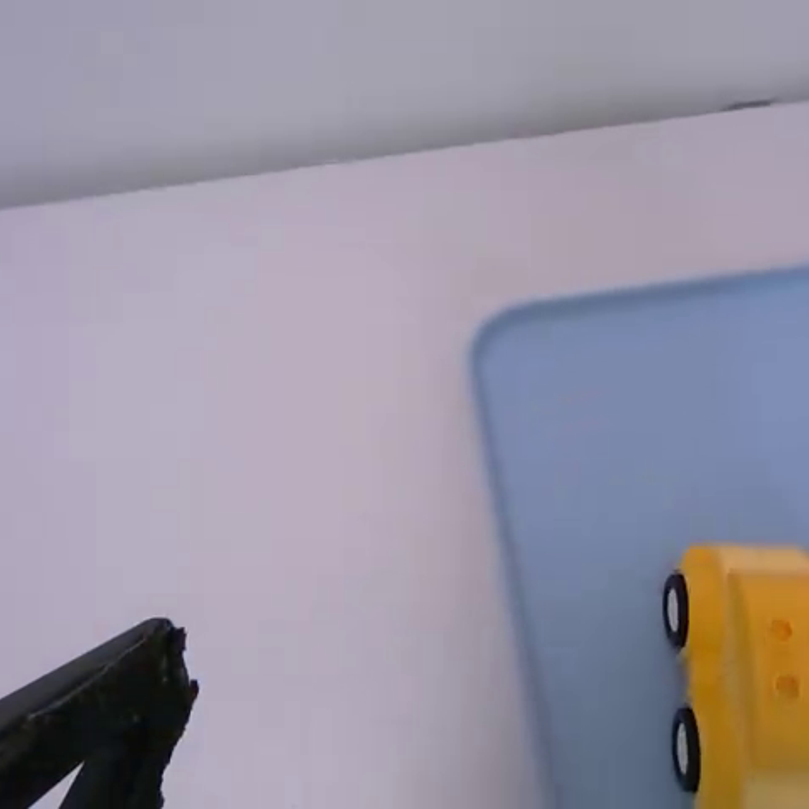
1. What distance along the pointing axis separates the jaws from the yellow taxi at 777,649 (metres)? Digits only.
0.081
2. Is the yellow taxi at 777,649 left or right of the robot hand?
right
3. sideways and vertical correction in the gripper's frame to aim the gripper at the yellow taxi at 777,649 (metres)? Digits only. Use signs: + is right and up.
0.084, -0.082
